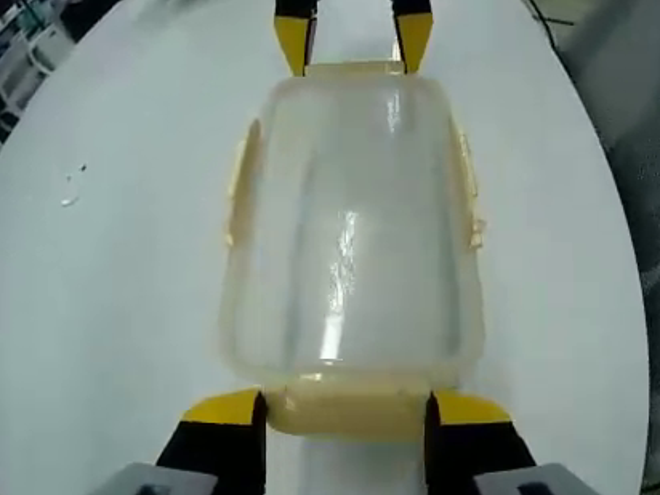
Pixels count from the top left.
nearest to cam (pixel (433,209)|pixel (197,399)): pixel (433,209)
depth reading for pixel (366,364): 16.2 cm
pixel (364,263) camera distance: 17.7 cm
camera range to pixel (585,398): 15.5 cm
